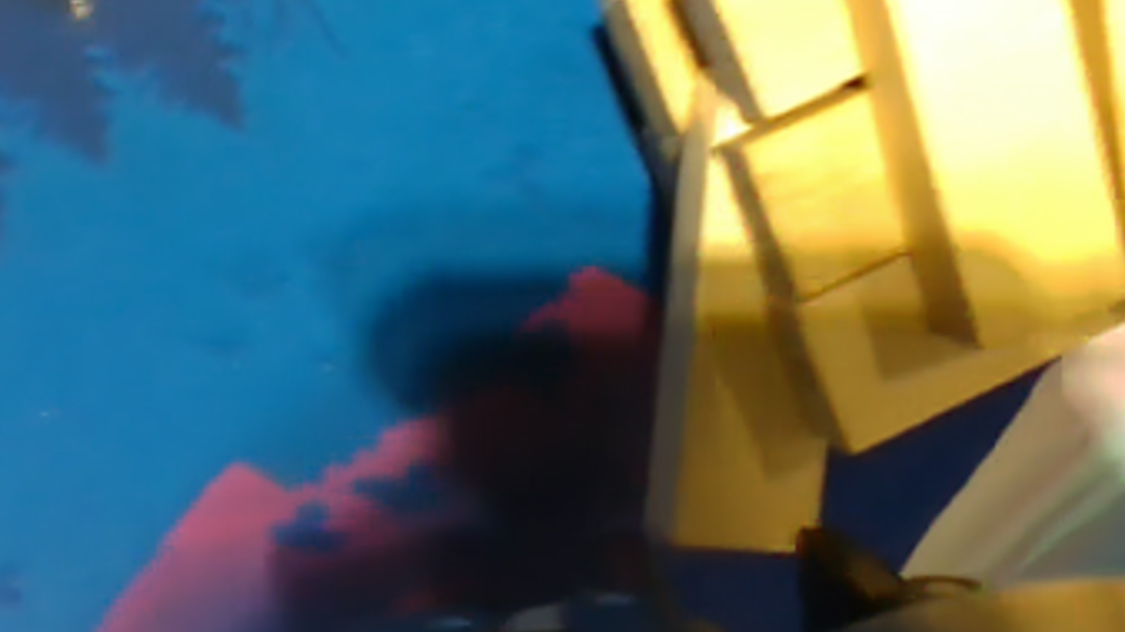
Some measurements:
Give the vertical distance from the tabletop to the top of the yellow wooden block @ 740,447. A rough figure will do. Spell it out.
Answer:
Fifty-nine millimetres.
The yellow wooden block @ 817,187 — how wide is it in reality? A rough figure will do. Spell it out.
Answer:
Twenty-one millimetres.
